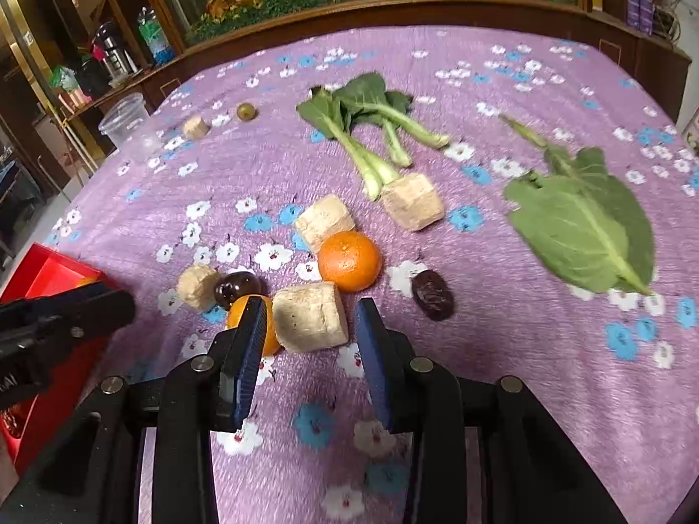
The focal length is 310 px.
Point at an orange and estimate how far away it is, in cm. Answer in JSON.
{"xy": [350, 260], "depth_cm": 15.5}
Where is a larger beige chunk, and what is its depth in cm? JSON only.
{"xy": [308, 312], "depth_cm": 13.3}
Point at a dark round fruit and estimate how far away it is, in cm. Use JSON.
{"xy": [433, 294], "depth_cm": 13.9}
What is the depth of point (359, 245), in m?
0.158
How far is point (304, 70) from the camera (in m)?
0.431
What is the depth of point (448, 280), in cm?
15.7
